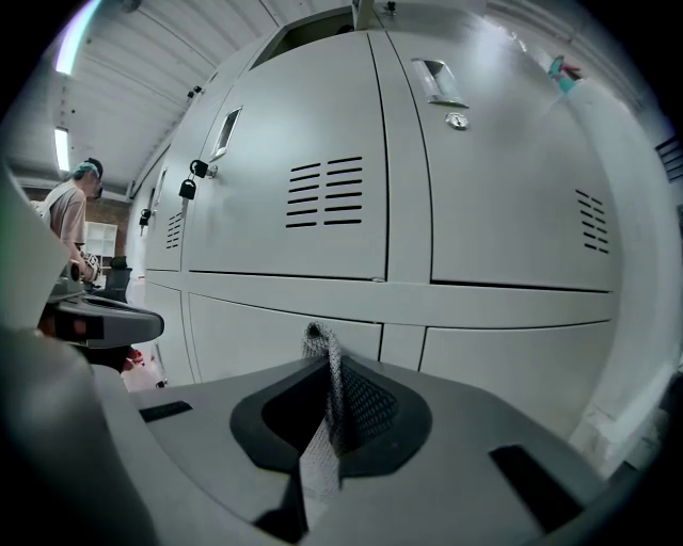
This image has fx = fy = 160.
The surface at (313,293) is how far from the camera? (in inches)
That's 5.1 in.

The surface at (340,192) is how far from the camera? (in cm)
The camera is 12.4 cm from the surface at (340,192).

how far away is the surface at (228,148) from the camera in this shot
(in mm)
It's about 166 mm away.

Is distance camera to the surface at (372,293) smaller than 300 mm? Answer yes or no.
Yes.

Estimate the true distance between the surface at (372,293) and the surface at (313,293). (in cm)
Roughly 4.8 cm in a straight line.

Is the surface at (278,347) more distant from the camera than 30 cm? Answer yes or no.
No.

